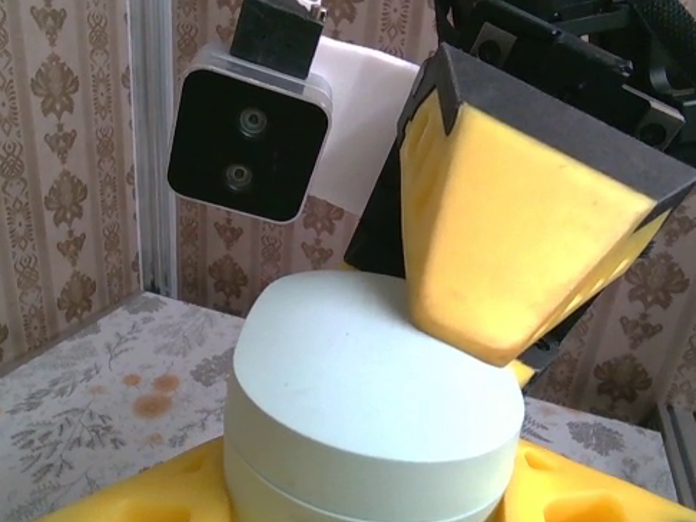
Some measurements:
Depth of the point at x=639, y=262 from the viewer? 635 mm
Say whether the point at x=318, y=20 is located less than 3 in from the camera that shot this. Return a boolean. False
